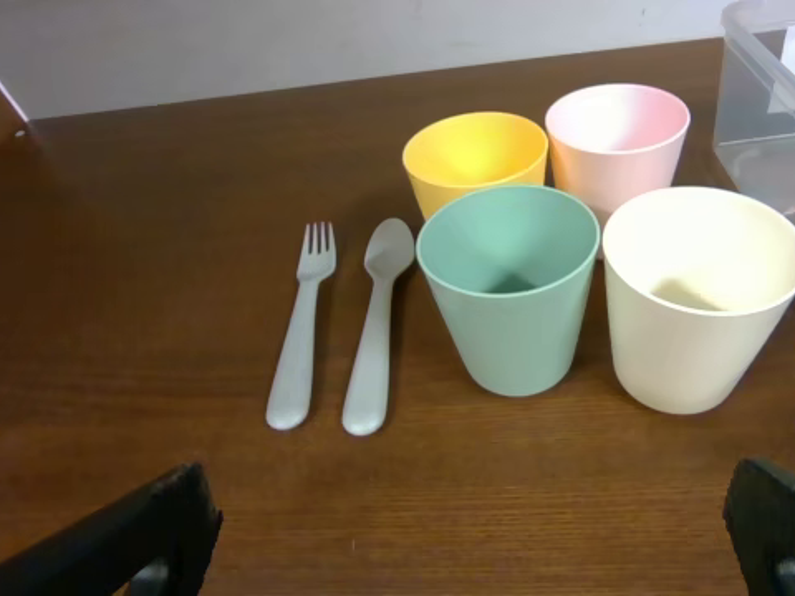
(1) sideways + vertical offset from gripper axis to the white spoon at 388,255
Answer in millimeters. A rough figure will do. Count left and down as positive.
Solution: +58, +57
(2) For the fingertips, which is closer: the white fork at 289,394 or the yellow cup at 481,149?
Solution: white fork
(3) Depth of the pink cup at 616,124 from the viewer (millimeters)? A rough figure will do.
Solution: 321
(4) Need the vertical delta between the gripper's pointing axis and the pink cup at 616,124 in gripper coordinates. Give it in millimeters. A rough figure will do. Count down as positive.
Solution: -25
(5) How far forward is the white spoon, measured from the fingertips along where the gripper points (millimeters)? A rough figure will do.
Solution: 258
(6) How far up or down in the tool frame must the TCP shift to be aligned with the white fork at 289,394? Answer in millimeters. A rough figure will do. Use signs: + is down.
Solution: +98
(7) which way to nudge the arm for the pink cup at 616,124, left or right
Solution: right
